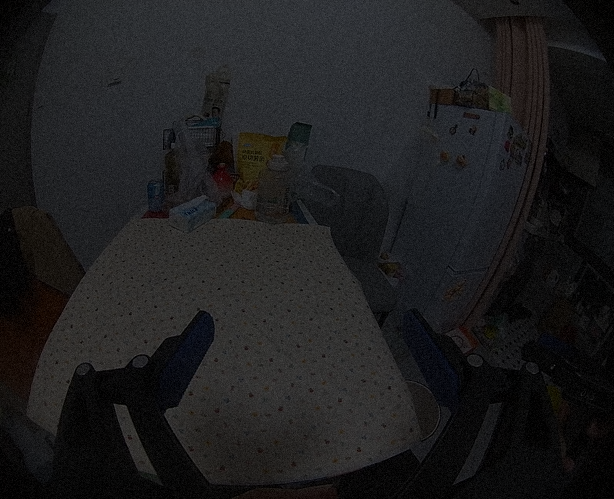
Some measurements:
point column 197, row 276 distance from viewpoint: 0.49 m.
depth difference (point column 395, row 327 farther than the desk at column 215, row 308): 0.82 m.
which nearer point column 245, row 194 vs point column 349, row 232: Point column 245, row 194.
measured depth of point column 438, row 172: 1.14 m.
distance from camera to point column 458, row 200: 1.02 m.
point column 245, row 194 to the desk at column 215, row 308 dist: 0.61 m.
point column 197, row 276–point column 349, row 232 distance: 0.93 m.
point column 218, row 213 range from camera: 0.80 m.
